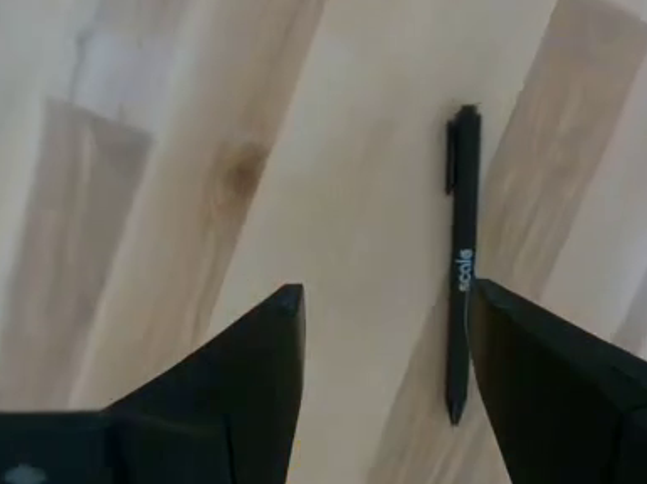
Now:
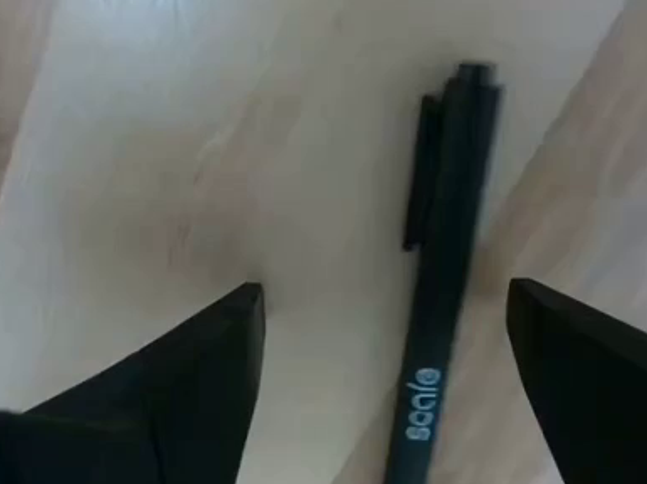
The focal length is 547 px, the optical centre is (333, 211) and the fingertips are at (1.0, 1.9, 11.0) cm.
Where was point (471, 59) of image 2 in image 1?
[466, 104]
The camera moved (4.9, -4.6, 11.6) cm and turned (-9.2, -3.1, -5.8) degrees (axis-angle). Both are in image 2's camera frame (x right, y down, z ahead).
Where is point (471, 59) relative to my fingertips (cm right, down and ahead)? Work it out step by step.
Match in image 1: (466, 104)
Lens distortion: small
Corrected for the turn = (466, 104) rotated by (9.2, 3.1, 5.8) degrees = (520, 23)
Shift in x = 520 - 471 = 49 px
Pixels from centre = 520 - 333 = 187 px
Depth = (focal length * move right - pixels from centre * move ahead) / shift = (547 * 4.9 - 187 * 11.6) / 49 = (2680.3 - 2169.2) / 49 = 511.1 / 49 = 10.4 cm
Right of the camera = (x - centre x) * depth / focal length = (471 - 333) * 10.4 / 547 = 2.6 cm
Down from the camera = (y - centre y) * depth / focal length = (59 - 211) * 10.4 / 547 = -2.9 cm
From the fingertips = (right, down, depth) - fingertips = (2.6, -2.9, 10.4) - (1.0, 1.9, 11.0) = (1.6, -4.8, -0.6) cm
Between the fingers? no
